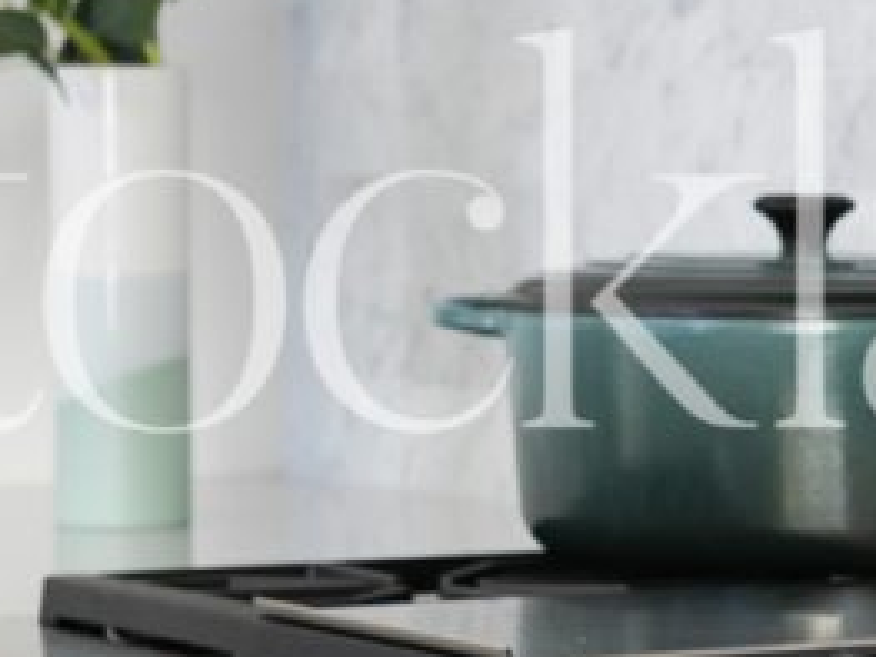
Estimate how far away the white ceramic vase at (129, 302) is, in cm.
309.2
